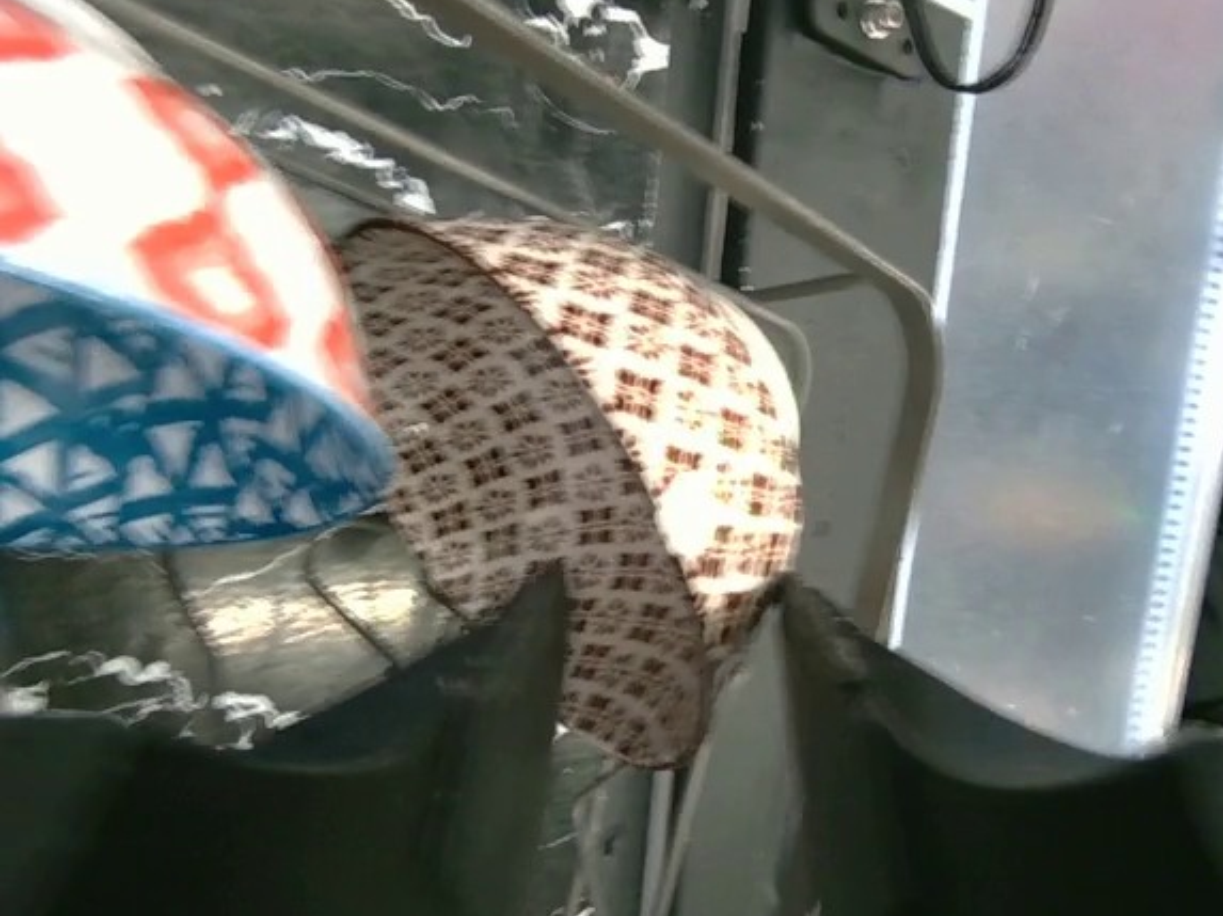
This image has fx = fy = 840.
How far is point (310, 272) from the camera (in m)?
0.10
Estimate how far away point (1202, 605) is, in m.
0.72
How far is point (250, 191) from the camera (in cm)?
9.6
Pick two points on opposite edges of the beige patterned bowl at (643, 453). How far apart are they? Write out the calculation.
Physical size ≈ 9.8 cm
Opposite edges: (543, 220), (656, 767)
Apparent size = √((656 - 543)² + (767 - 220)²) = 559 px
